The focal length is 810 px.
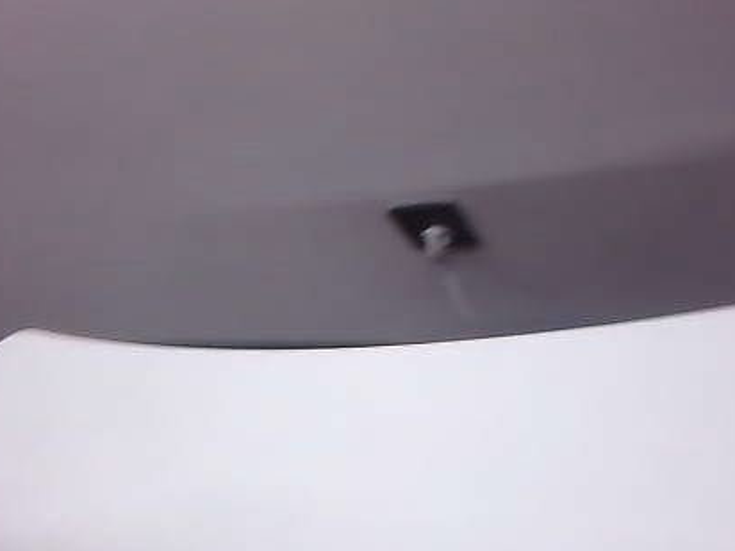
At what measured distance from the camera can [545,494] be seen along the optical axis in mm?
394

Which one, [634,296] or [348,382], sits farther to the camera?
[634,296]

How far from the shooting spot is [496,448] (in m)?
0.420

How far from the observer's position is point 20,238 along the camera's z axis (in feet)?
4.252

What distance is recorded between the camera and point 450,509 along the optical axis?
1.357ft

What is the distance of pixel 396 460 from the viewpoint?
0.446 metres

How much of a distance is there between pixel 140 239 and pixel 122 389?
656 mm

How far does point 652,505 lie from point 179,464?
0.296 meters

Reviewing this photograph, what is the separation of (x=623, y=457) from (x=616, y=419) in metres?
0.020

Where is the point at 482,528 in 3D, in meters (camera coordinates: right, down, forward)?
(0.057, 0.126, 0.399)

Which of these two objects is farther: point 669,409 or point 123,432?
point 123,432

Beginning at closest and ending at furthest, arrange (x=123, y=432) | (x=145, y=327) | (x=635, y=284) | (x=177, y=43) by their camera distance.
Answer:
(x=123, y=432) → (x=177, y=43) → (x=635, y=284) → (x=145, y=327)

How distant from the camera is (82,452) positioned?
1.881 ft

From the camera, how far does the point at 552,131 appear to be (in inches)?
31.32

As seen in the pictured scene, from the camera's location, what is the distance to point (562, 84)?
74.1 centimetres

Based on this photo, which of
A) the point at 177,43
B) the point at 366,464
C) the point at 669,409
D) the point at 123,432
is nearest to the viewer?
the point at 669,409

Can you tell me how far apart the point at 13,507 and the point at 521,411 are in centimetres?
37.3

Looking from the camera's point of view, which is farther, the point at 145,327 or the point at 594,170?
the point at 145,327

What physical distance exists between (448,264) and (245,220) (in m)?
0.278

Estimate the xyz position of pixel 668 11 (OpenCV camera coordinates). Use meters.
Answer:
(0.238, -0.209, 0.647)

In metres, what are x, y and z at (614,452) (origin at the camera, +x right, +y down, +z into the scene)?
(0.120, 0.086, 0.390)

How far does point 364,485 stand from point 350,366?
0.269 feet

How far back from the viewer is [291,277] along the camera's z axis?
1.195 meters
